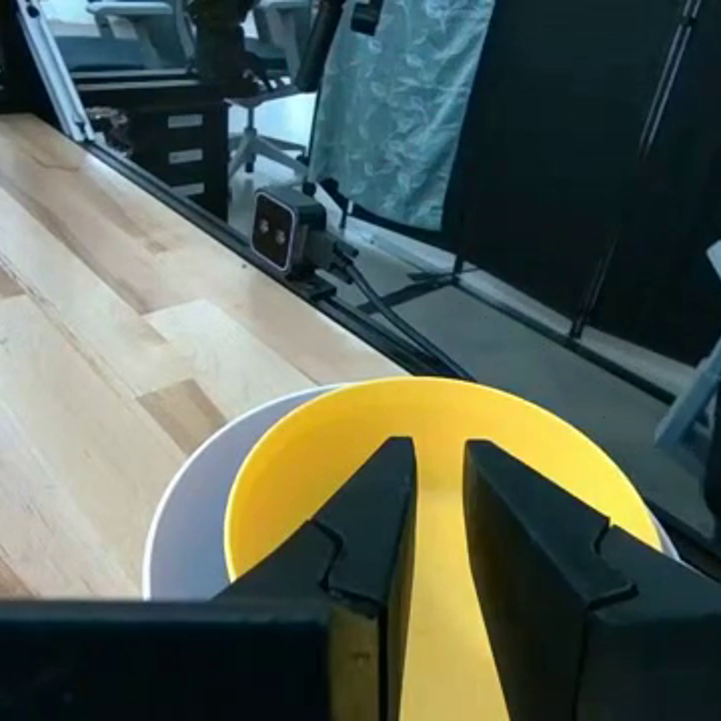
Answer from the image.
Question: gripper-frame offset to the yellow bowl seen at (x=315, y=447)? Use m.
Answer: left 0.033; down 0.042; forward 0.094

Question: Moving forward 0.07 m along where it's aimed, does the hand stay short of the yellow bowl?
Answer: Yes.

